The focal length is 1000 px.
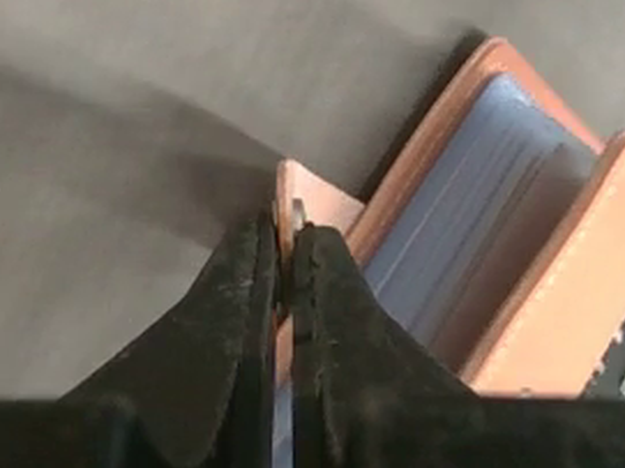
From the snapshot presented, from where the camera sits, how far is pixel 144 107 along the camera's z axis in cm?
16.0

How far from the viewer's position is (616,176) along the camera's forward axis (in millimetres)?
172

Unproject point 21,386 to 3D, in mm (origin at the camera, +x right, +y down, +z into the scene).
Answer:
(-49, 25, 170)

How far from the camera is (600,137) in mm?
229

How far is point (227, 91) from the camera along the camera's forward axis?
0.549ft

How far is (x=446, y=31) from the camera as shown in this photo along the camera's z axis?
0.621ft

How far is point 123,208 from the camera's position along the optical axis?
166 millimetres

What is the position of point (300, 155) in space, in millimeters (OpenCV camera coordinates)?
(-2, -15, 182)

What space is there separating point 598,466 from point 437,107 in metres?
0.163

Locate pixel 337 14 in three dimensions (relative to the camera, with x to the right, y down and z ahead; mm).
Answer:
(4, -39, 174)

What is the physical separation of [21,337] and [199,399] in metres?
0.093

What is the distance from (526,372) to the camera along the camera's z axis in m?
0.185

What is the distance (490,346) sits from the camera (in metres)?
0.178

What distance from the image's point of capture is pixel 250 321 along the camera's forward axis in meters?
0.100

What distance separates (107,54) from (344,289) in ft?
0.212

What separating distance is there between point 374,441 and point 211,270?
0.081 metres
